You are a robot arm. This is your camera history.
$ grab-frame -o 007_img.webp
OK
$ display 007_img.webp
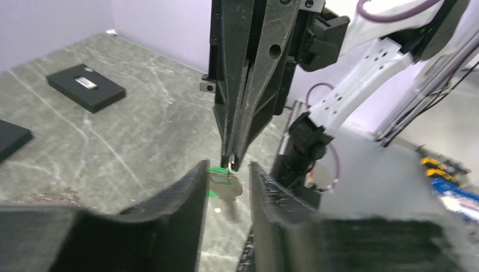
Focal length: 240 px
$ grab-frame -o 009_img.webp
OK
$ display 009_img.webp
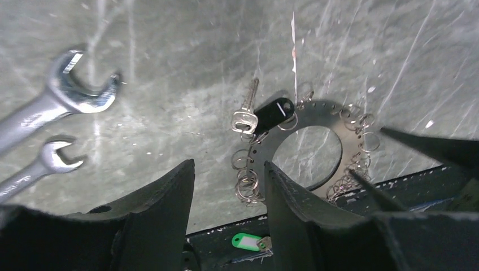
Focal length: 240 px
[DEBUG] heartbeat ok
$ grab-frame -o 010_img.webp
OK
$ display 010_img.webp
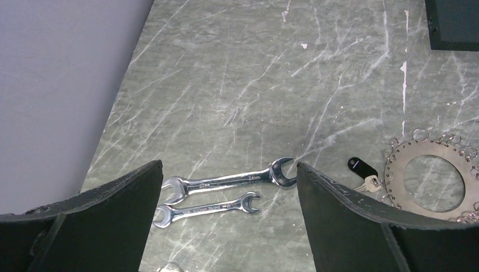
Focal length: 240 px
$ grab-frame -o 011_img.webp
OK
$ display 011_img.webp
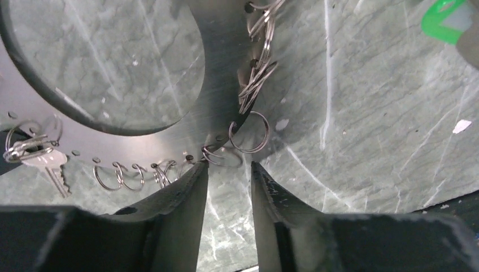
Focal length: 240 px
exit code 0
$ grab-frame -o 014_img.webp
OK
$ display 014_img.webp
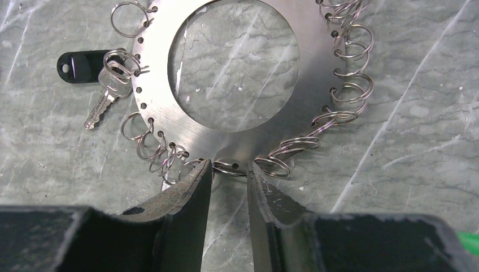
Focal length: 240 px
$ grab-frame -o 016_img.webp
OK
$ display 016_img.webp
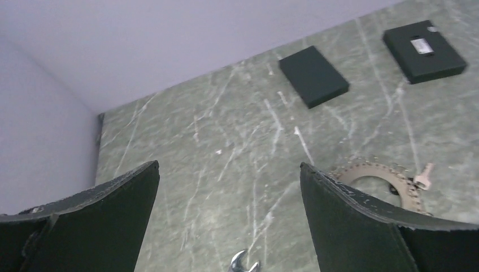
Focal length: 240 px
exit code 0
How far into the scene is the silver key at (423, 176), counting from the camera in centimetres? 41.6
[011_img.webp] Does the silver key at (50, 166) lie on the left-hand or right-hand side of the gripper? left
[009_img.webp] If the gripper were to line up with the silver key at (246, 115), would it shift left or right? right
